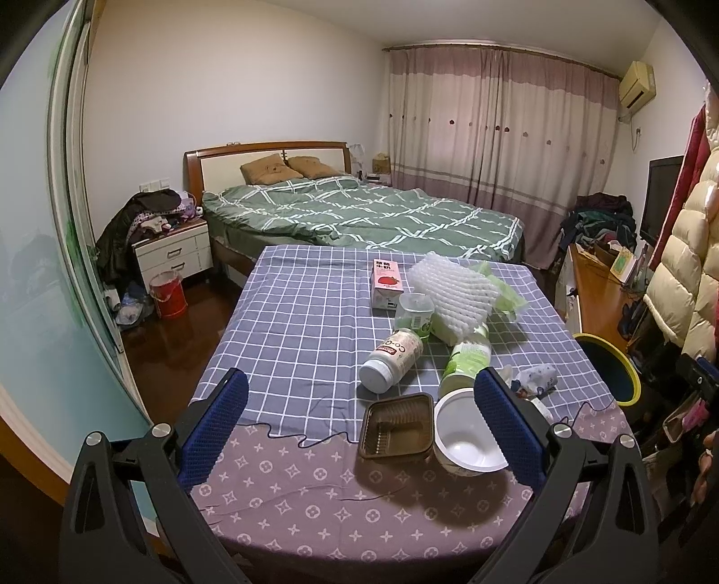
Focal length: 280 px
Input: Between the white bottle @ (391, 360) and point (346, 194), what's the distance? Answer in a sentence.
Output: Between the white bottle @ (391, 360) and point (346, 194), the distance is 208 cm.
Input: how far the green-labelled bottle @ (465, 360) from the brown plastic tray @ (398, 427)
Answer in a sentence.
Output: The direct distance between the green-labelled bottle @ (465, 360) and the brown plastic tray @ (398, 427) works out to 11 cm.
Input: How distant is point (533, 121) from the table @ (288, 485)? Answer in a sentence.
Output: A straight line from the table @ (288, 485) to point (533, 121) would be 343 cm long.
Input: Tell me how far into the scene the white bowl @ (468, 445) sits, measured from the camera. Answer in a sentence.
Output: The white bowl @ (468, 445) has a depth from the camera of 25 cm.
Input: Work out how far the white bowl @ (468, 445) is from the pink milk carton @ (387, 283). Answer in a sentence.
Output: The actual distance between the white bowl @ (468, 445) and the pink milk carton @ (387, 283) is close to 29 cm.
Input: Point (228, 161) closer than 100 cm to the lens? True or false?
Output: false
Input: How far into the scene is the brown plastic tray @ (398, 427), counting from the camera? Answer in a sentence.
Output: Looking through the camera, the brown plastic tray @ (398, 427) is about 26 cm away.
